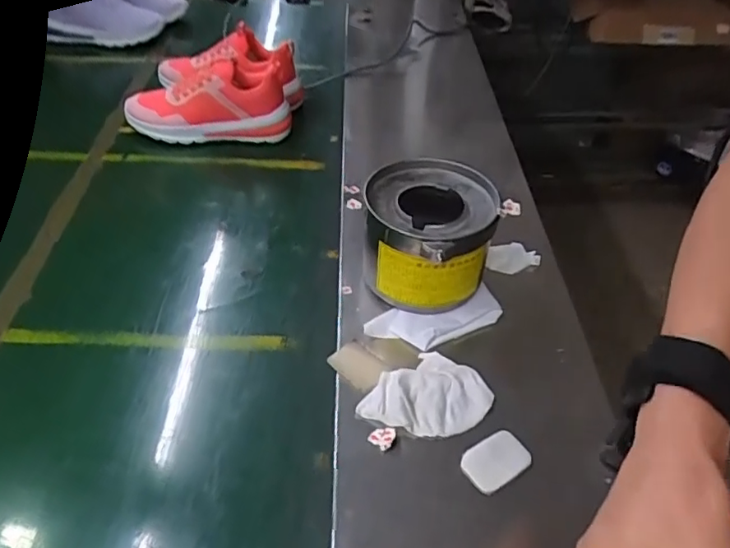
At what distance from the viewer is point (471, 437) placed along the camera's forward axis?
514 millimetres

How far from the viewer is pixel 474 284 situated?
24.06 inches

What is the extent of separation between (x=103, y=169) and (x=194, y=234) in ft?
0.603

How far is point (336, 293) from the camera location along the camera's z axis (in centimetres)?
64.3

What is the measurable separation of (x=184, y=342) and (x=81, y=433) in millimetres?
133

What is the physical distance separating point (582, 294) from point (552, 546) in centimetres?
129.0

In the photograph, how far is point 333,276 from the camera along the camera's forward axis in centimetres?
66.4

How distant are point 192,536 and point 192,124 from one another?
61.0 centimetres

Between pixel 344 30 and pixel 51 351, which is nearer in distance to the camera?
pixel 51 351

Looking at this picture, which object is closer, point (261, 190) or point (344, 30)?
point (261, 190)

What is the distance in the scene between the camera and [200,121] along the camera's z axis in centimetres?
86.9

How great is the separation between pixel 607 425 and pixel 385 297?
10.00 inches

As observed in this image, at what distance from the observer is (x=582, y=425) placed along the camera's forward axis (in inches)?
20.72

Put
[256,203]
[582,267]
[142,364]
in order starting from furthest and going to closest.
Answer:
[582,267] > [256,203] > [142,364]

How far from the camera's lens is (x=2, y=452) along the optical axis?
51.2cm

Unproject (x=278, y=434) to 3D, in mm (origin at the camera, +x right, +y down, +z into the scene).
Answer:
(-84, 155, 546)

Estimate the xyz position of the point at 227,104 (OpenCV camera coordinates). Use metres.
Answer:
(-0.209, -0.257, 0.852)

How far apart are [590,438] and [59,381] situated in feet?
1.704

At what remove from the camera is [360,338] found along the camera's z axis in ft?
1.920

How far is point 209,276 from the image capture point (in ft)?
2.261

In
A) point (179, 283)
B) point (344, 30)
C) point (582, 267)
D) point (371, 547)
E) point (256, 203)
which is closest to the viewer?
point (371, 547)

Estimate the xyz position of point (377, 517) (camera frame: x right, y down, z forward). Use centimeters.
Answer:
(1.0, 19.9, 45.8)

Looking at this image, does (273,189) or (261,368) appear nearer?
(261,368)
